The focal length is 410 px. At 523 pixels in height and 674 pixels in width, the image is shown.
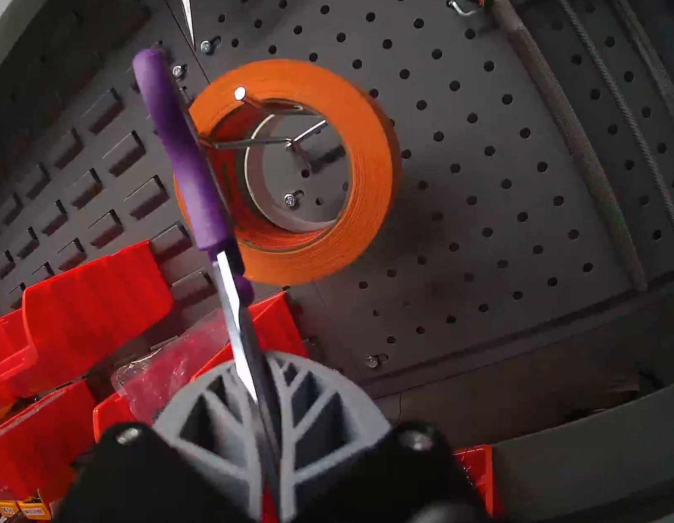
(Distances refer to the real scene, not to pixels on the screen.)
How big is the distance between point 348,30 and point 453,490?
0.304 meters

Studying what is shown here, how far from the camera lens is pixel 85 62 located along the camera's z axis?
358 mm

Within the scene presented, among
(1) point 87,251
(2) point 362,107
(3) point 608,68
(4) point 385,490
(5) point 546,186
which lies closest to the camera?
(4) point 385,490

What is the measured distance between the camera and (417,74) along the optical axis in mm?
283

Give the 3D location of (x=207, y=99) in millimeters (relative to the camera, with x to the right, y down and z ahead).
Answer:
(-63, -81, 191)

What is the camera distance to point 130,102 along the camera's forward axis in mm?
354

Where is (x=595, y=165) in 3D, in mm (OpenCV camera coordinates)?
(158, -57, 244)

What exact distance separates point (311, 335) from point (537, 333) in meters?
0.178

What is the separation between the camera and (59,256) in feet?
1.405

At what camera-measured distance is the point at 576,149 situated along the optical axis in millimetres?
247

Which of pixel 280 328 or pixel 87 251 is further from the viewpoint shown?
pixel 87 251

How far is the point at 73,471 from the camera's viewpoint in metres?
0.519

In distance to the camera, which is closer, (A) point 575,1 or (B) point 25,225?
(A) point 575,1

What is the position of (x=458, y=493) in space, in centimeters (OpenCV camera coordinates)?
(2.0, 3.8, 6.6)

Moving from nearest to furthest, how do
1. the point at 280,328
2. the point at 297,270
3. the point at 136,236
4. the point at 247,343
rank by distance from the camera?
1. the point at 247,343
2. the point at 297,270
3. the point at 280,328
4. the point at 136,236

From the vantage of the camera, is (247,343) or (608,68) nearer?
(247,343)

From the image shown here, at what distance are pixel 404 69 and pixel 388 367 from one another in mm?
232

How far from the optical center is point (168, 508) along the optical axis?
0.195 ft

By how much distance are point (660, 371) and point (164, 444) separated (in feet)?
1.175

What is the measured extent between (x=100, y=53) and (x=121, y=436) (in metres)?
0.414

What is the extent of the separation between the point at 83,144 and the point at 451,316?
0.399 metres

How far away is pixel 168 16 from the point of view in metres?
0.322

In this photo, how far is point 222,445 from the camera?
88 mm
